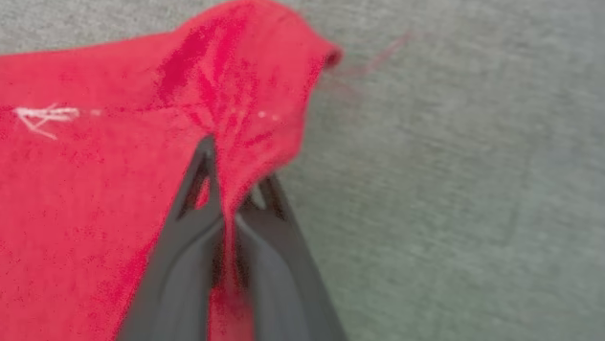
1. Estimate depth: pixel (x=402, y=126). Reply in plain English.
The camera depth at pixel (x=402, y=126) is 4.7in.
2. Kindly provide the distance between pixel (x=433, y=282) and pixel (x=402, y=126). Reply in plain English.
The distance from pixel (x=433, y=282) to pixel (x=402, y=126) is 1.5in.
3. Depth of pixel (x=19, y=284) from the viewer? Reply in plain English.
The depth of pixel (x=19, y=284) is 4.5in.
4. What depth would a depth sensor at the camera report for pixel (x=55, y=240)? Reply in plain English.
Pixel (x=55, y=240) sits 4.6in from the camera.
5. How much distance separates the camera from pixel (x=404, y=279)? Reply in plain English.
Measured from the camera, pixel (x=404, y=279) is 4.7in away.
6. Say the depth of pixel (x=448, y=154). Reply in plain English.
Pixel (x=448, y=154) is at a depth of 4.7in.
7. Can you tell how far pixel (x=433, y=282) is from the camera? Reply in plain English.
As far as I can tell, pixel (x=433, y=282) is 4.7in from the camera.
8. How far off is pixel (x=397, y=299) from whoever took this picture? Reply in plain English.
In this image, the depth of pixel (x=397, y=299) is roughly 4.7in.
